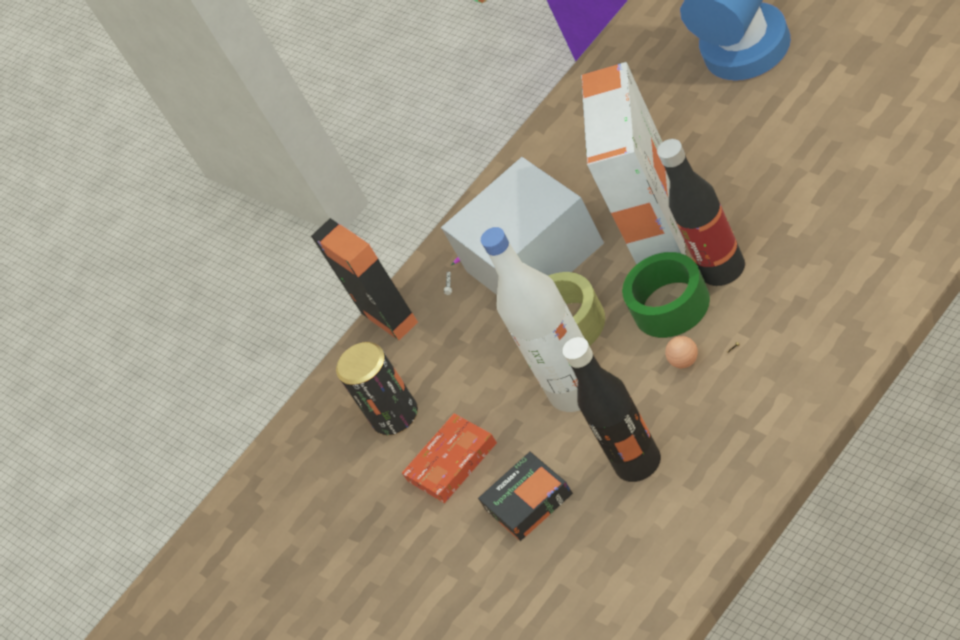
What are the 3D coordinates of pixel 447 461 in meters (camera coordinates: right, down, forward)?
(-0.041, 0.177, 2.743)

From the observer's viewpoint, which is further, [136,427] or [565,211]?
[136,427]

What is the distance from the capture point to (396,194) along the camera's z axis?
4.397 meters

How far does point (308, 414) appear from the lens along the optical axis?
9.555 feet

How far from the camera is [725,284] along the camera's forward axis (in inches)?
109.60

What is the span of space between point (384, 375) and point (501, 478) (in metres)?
0.207

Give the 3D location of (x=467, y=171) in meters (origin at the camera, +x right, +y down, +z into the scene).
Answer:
(-0.025, -0.296, 4.362)

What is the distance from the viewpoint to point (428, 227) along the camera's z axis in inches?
169.42

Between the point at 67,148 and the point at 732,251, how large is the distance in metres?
2.487

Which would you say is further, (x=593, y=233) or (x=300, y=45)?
(x=300, y=45)

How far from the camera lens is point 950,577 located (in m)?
3.387

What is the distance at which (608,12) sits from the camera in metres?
4.192

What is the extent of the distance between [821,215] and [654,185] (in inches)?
8.91

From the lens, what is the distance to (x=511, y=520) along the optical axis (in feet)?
8.657

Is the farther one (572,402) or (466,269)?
(466,269)

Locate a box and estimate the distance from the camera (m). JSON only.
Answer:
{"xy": [528, 222], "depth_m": 2.846}

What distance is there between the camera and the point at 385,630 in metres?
2.641

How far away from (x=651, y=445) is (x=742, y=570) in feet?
0.654
